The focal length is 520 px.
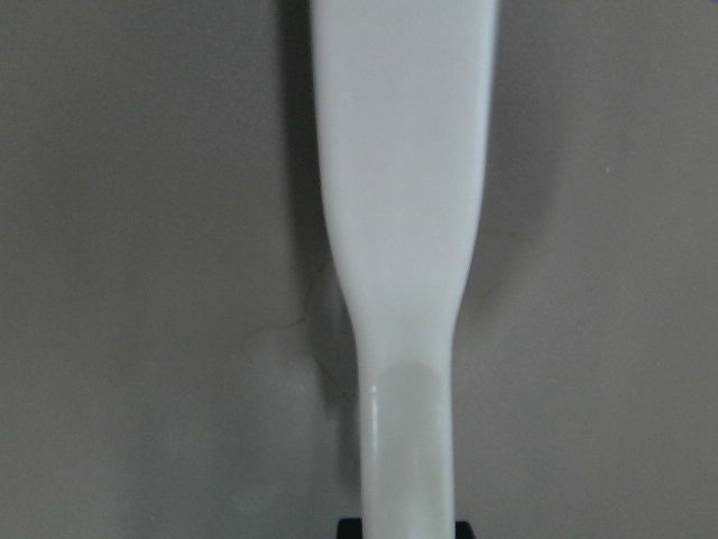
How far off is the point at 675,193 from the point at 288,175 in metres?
0.136

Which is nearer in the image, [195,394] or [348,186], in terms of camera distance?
[348,186]

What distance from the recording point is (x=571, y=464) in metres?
0.215

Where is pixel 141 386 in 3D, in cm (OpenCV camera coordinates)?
(-7.8, 4.3, 18.6)

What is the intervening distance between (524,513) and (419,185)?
159 millimetres

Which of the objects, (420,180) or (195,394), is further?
(195,394)

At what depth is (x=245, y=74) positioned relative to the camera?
0.521 feet

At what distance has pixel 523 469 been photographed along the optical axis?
0.213 meters

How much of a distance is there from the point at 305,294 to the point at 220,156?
0.177ft

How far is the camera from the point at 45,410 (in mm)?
185

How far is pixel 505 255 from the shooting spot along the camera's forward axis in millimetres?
185

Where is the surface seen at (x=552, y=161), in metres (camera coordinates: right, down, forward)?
(0.065, -0.036, 0.176)

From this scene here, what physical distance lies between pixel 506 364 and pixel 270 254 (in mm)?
98

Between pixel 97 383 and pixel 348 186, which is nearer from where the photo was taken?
pixel 348 186

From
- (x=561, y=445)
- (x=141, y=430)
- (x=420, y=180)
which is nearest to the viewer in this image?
(x=420, y=180)

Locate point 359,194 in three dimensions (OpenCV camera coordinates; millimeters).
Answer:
(0, -20, 140)

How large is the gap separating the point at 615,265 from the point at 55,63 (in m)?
0.197

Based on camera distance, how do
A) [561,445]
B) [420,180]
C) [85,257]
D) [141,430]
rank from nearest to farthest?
[420,180] < [85,257] < [141,430] < [561,445]

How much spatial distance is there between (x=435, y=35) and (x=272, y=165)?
0.209ft

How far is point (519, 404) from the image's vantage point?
0.669 feet

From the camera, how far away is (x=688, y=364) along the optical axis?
0.206 meters

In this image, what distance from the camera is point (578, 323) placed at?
0.196m

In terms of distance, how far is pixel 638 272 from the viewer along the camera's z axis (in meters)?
0.192
